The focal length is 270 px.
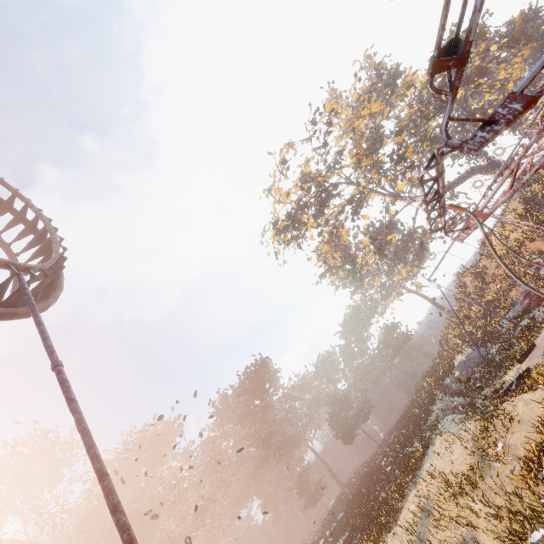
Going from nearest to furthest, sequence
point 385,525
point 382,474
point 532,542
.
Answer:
1. point 532,542
2. point 385,525
3. point 382,474

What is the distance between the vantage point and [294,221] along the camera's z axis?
32.0m

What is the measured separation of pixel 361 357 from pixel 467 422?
48.5 meters

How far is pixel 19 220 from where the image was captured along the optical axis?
523 inches

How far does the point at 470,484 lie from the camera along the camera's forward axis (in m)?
8.00

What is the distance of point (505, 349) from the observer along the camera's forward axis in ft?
54.2

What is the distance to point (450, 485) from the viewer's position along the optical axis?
8688mm

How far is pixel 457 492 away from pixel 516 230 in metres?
25.6

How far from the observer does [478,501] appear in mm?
7441

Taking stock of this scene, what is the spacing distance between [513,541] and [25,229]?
19.4 meters

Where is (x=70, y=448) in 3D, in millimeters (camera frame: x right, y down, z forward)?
(-35787, 31267, 48219)

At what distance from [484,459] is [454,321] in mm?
30901

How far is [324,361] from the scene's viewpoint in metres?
61.7

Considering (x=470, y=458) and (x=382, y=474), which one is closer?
(x=470, y=458)

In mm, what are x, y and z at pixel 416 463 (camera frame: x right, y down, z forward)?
(7101, 9447, 13406)

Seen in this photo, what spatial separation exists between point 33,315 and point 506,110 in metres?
8.91

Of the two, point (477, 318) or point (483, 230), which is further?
point (477, 318)

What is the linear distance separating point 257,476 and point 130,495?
2644 centimetres

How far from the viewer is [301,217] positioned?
32.6 metres

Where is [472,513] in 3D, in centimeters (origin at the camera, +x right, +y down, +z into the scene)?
(539, 652, 733)

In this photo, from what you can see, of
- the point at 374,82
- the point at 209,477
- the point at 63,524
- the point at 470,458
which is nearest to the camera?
the point at 470,458

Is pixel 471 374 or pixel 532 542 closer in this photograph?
pixel 532 542

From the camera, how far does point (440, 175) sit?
2.29 meters
